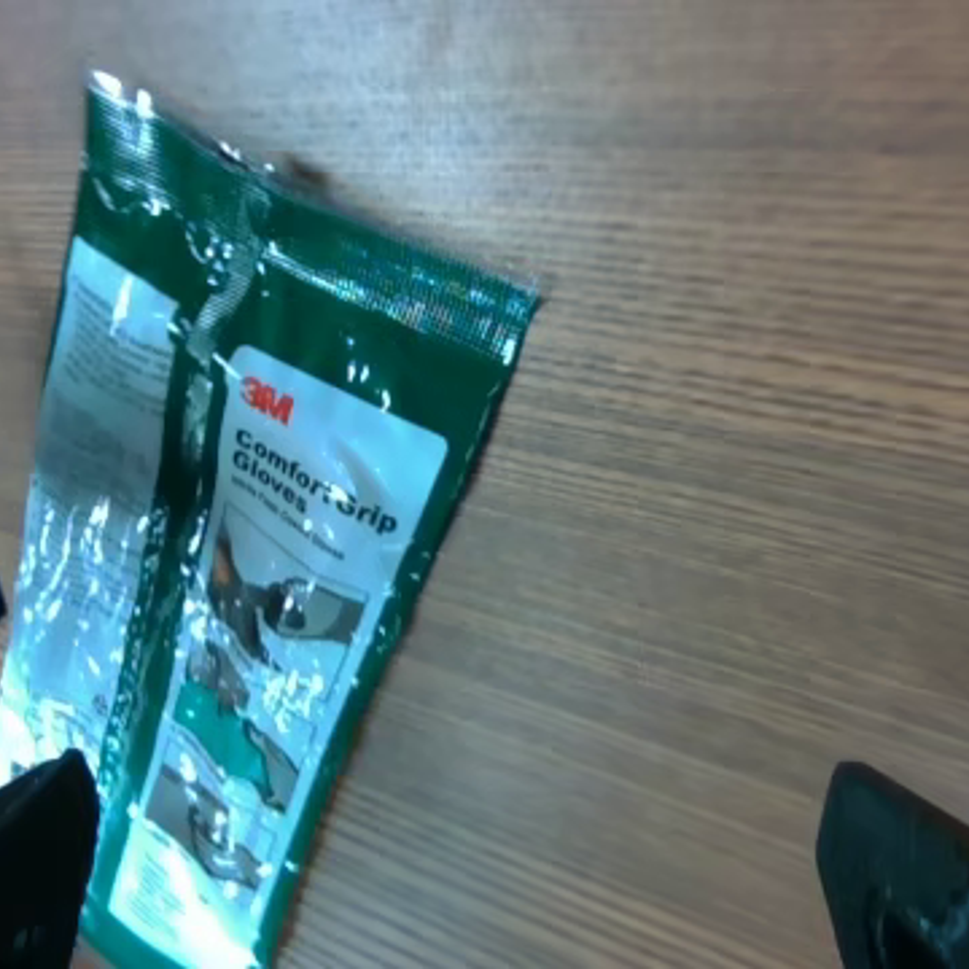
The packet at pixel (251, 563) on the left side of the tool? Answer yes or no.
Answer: Yes
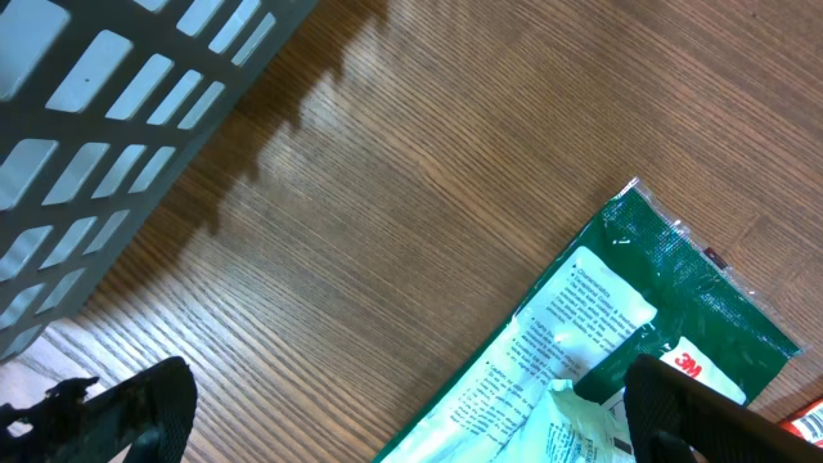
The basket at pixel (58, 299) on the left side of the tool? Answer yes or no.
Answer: Yes
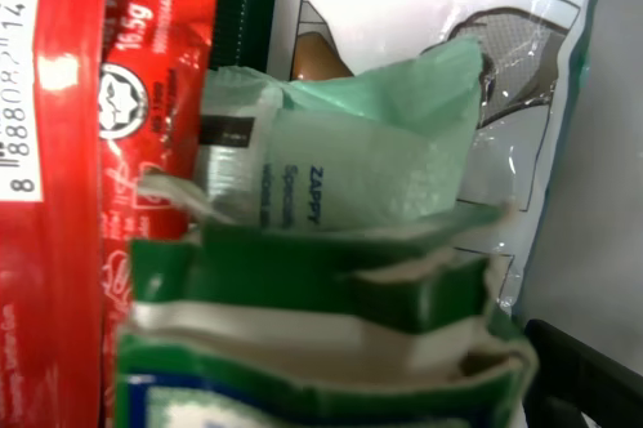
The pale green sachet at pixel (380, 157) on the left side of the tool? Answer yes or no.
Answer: No
